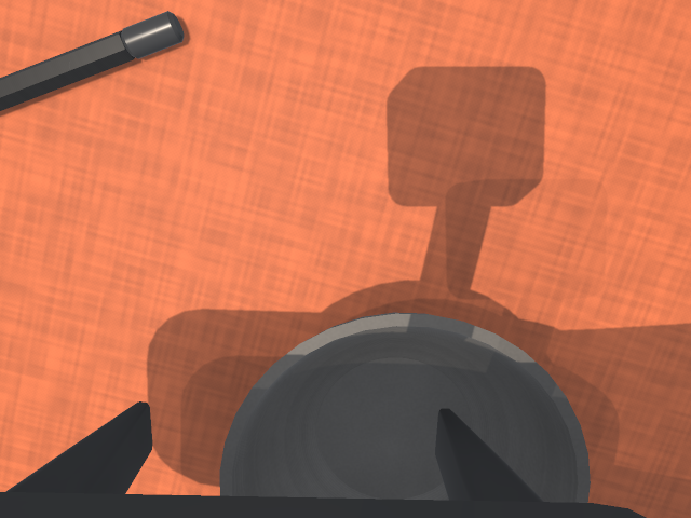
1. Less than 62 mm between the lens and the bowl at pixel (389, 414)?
nope
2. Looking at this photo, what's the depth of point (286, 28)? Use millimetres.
134
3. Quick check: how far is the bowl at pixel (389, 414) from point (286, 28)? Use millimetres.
115
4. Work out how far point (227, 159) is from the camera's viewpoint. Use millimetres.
140
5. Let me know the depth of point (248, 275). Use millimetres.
146
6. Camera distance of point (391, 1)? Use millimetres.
133
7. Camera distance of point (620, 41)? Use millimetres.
134
